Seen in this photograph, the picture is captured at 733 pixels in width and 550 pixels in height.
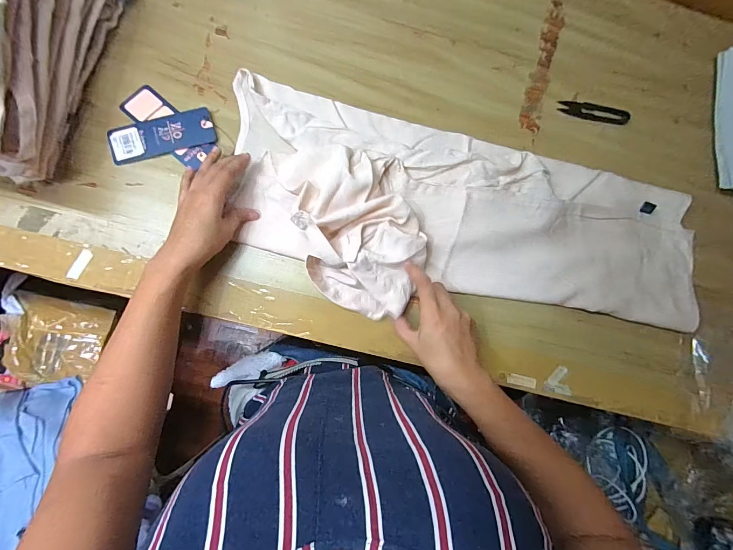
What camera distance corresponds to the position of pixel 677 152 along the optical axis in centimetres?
48.9

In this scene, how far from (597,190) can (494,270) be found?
0.602ft

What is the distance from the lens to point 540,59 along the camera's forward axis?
1.571 ft

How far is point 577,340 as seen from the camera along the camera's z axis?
17.08 inches

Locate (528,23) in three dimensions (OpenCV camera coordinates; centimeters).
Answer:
(23.1, -35.7, 48.6)

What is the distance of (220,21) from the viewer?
435 millimetres

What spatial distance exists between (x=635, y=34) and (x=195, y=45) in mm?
623

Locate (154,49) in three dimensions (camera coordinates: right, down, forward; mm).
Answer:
(-262, -278, 421)

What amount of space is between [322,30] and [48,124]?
13.14 inches

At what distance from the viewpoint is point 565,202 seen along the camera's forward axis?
0.434m

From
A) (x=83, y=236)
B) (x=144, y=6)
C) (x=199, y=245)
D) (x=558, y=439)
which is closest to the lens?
(x=199, y=245)

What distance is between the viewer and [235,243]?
0.398 m

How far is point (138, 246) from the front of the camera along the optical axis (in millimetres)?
392

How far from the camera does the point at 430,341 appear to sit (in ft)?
1.140

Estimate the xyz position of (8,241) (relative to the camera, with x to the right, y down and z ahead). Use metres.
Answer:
(-0.393, -0.037, 0.374)

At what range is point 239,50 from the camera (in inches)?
17.09

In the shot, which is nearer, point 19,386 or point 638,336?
point 638,336

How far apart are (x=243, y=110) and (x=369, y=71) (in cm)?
17.0

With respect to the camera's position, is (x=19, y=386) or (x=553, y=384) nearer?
(x=553, y=384)

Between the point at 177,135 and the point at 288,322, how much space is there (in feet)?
0.849

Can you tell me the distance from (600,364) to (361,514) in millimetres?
393

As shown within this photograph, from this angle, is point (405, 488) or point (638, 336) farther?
point (638, 336)

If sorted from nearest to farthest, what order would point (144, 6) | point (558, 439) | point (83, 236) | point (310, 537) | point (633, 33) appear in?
point (310, 537) → point (83, 236) → point (144, 6) → point (633, 33) → point (558, 439)
